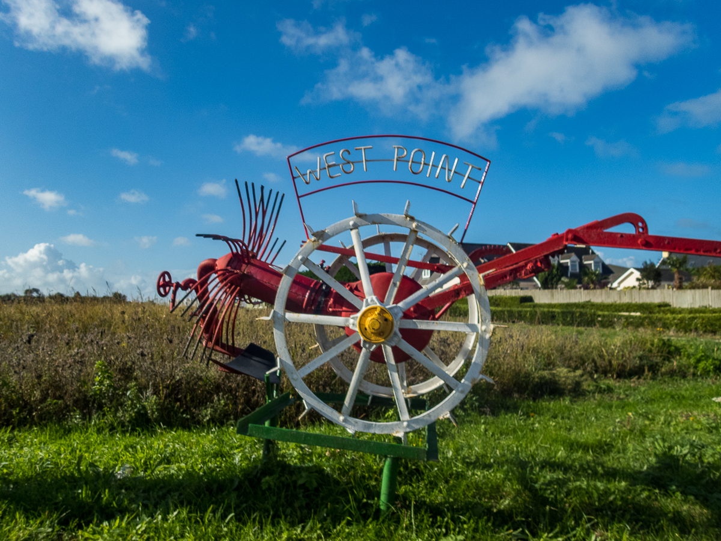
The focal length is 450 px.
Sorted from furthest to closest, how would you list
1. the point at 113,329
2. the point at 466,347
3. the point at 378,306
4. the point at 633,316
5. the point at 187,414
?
the point at 633,316 > the point at 113,329 > the point at 187,414 > the point at 466,347 > the point at 378,306

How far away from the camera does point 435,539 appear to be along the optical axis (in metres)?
2.72

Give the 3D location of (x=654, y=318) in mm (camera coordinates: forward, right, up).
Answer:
(16734, 10813, -1760)

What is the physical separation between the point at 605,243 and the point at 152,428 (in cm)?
448

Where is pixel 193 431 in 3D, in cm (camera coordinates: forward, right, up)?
(448, -165, -159)

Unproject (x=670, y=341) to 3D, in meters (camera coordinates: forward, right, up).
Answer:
(9.44, 6.45, -1.47)

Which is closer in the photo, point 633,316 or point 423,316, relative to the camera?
point 423,316

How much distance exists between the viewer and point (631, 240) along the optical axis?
298cm

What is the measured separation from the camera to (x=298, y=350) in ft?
19.5

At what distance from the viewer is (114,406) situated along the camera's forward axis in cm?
484

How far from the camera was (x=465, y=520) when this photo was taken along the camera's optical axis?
115 inches

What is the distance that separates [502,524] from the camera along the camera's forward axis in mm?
2982

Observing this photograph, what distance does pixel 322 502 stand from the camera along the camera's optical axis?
3088 mm

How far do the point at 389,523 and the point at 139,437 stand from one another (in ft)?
9.10

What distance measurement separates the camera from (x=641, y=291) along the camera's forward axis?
2578 cm

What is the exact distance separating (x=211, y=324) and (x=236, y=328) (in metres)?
3.84

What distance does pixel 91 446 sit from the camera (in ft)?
13.5

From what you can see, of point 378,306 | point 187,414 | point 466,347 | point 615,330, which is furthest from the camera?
point 615,330

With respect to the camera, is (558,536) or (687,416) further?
(687,416)

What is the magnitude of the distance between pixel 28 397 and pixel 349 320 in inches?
169

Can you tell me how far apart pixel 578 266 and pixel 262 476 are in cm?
5238

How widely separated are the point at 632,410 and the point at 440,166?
4.57 metres

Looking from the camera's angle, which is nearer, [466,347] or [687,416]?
[466,347]
